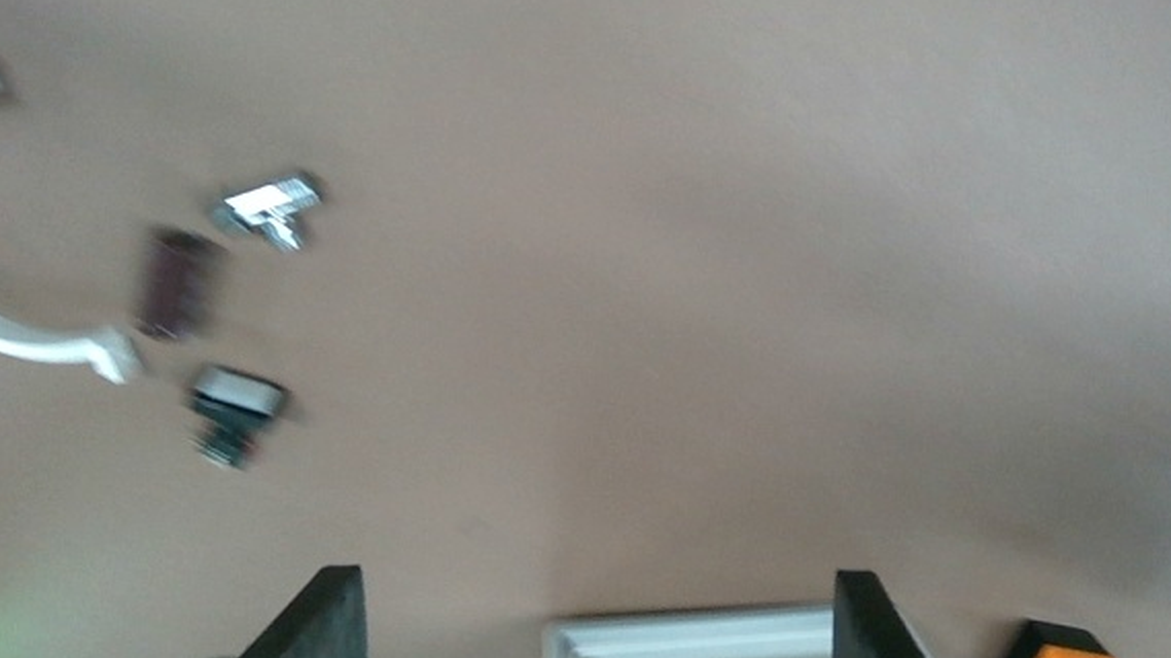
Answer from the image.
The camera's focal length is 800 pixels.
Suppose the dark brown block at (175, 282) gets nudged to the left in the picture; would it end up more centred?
no
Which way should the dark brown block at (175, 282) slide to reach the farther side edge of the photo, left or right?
right
